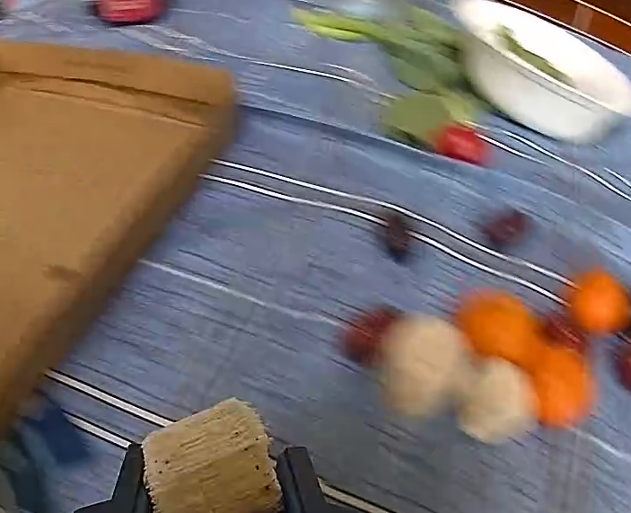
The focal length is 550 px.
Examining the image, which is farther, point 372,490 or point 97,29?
point 97,29

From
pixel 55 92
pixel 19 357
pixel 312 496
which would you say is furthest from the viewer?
pixel 55 92

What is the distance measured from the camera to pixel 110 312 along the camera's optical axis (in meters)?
0.227

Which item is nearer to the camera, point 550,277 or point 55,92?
point 550,277

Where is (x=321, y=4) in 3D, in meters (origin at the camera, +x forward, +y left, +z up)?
(0.485, -0.014, 0.238)

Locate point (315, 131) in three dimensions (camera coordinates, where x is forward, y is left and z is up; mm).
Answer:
(324, -1, 74)

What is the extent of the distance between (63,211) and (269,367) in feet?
0.454

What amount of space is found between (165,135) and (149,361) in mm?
157

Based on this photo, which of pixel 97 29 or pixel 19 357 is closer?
pixel 19 357

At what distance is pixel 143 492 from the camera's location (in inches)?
3.61

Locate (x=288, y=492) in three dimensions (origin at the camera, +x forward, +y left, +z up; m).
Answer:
(0.096, 0.004, -0.044)

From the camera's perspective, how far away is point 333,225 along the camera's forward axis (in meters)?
0.280

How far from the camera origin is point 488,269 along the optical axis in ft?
0.893

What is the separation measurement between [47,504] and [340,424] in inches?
4.51

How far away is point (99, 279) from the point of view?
21.1cm

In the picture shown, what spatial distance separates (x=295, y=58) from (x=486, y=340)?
10.62 inches

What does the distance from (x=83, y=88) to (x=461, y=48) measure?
29.3 centimetres

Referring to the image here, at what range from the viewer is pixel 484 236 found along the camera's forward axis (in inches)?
11.38

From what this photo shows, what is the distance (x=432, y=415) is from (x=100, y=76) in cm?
27.9

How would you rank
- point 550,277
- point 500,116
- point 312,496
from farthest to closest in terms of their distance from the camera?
point 500,116
point 550,277
point 312,496

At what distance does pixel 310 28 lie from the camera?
44.0 centimetres

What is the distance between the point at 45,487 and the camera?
0.169m

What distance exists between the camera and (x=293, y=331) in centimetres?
23.2
